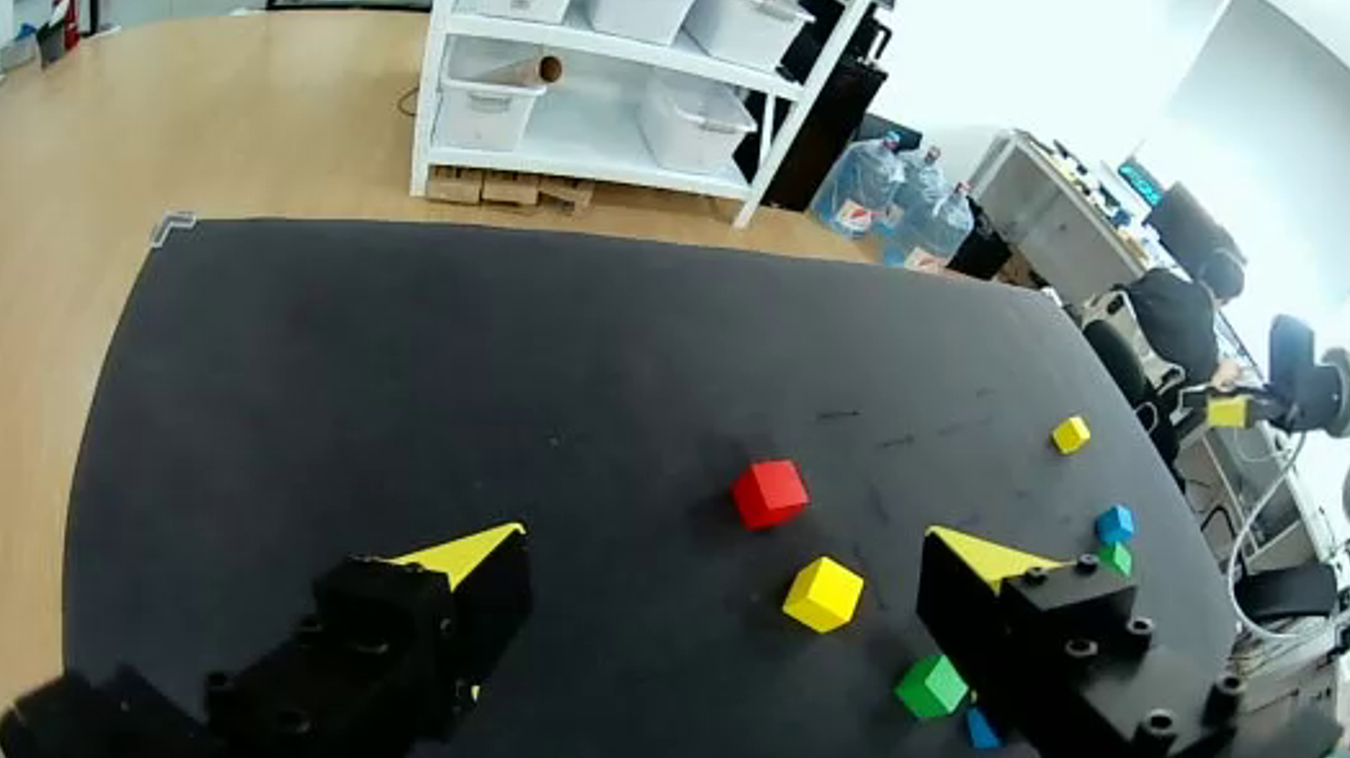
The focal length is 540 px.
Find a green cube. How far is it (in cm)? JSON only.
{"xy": [931, 687], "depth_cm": 24.5}
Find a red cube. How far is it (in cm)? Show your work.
Position in the image: (769, 493)
Endpoints: (737, 507), (801, 478)
Span in pixels = sqrt((801 - 737)^2 + (507 - 478)^2) = 70 px
True span ≈ 4.1 cm
Distance from the camera = focal length * true span / span in pixels = 540 * 4.1 / 70 = 31.6 cm
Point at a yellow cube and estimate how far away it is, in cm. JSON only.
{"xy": [828, 589], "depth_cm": 26.9}
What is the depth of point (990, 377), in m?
0.55
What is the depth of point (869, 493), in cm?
36.6
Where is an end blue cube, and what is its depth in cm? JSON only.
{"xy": [1114, 529], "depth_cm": 42.9}
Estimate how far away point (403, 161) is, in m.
1.36
